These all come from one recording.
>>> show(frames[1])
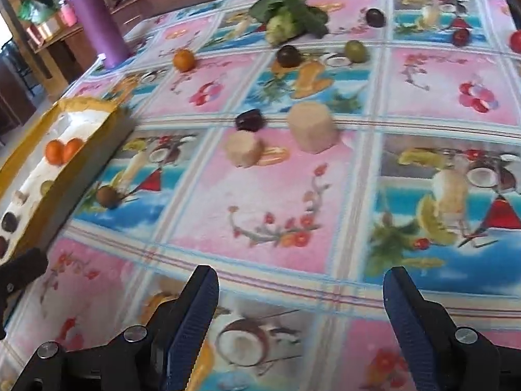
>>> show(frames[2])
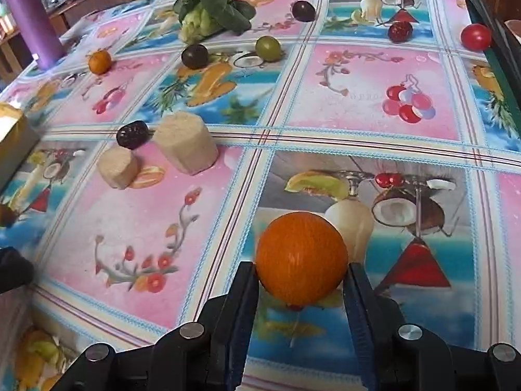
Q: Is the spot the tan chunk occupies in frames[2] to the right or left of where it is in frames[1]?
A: left
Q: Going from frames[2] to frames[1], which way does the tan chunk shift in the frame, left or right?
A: right
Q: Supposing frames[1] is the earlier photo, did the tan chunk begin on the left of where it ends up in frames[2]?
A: no
